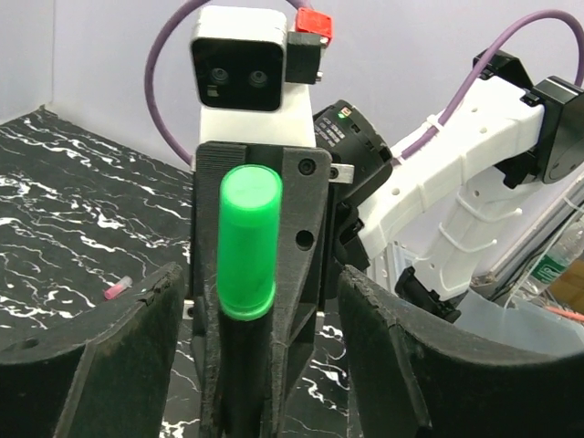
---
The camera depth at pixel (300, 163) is 0.18 metres.
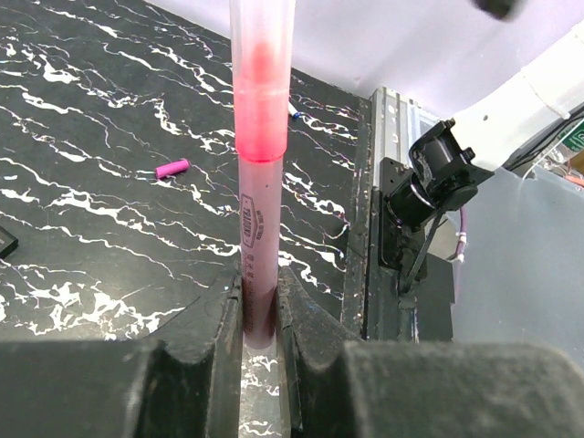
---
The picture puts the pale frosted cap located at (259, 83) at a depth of 0.08 metres.
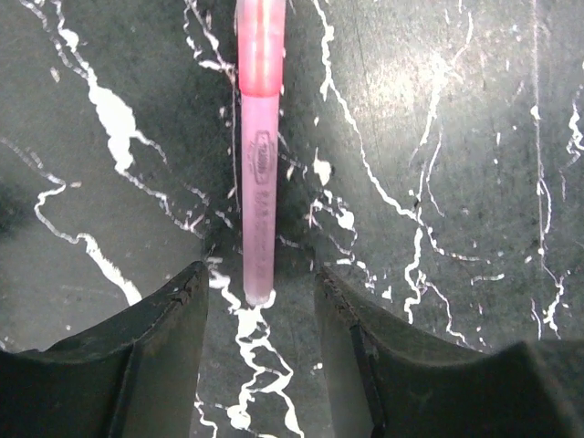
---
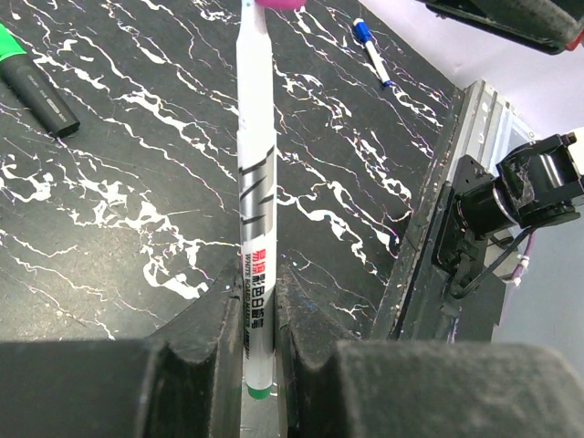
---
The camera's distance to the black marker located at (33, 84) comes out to 0.31 metres.
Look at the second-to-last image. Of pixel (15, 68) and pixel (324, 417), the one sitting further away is pixel (324, 417).
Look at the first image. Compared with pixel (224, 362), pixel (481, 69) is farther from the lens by 0.23 metres.
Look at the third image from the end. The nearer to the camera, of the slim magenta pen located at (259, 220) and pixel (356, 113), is the slim magenta pen located at (259, 220).
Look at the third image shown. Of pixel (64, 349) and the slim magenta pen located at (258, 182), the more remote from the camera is the slim magenta pen located at (258, 182).
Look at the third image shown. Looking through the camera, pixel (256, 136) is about 0.11 metres away.
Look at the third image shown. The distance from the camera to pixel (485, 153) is 0.14 metres.
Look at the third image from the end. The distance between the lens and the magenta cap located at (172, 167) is 0.45 metres.
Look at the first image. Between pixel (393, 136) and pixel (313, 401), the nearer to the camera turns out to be pixel (313, 401).
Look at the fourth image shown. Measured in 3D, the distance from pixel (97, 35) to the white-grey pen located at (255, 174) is 0.37 metres.
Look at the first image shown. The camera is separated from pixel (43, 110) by 0.78 metres.
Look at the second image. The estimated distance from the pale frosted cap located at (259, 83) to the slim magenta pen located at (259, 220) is 0.04 metres.
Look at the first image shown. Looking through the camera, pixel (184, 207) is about 0.70 metres away.
